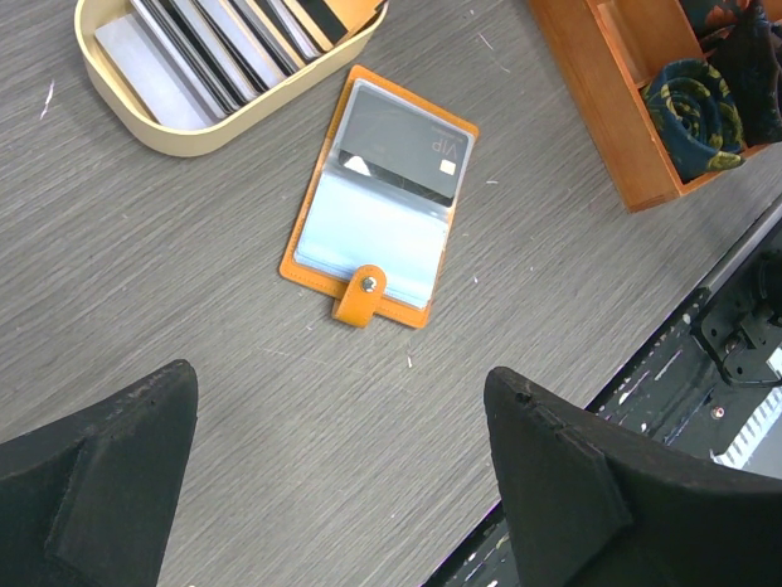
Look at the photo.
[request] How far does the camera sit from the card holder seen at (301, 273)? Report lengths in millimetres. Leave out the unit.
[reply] 342
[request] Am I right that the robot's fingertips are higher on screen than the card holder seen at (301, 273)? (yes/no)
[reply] no
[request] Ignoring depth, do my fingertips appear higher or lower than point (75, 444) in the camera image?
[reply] higher
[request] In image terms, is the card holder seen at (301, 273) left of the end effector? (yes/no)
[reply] yes
